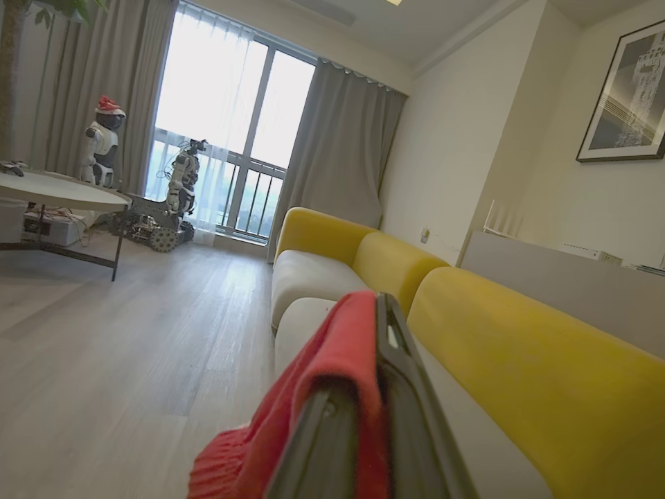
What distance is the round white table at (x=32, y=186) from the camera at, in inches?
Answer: 71.7 in
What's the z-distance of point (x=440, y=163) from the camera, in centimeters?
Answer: 250.9 cm
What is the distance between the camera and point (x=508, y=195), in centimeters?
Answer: 192.7 cm
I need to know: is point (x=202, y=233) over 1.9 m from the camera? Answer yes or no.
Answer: yes
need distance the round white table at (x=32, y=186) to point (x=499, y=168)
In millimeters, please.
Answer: 2456 mm
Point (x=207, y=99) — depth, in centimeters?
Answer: 346.9 cm
